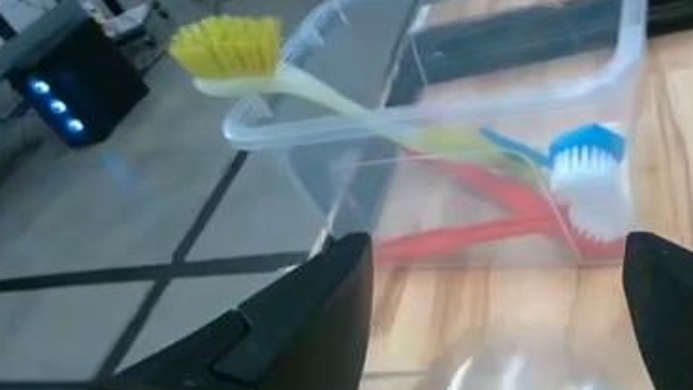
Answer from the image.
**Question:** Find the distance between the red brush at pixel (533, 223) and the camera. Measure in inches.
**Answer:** 14.2 inches.

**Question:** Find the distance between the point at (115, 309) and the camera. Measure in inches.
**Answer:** 82.5 inches.

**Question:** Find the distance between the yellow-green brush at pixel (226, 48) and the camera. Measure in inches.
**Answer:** 14.9 inches.

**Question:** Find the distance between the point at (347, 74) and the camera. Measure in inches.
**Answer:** 18.5 inches.

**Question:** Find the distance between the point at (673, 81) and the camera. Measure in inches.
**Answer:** 17.7 inches.

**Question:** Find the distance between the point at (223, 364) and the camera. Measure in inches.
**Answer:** 2.6 inches.

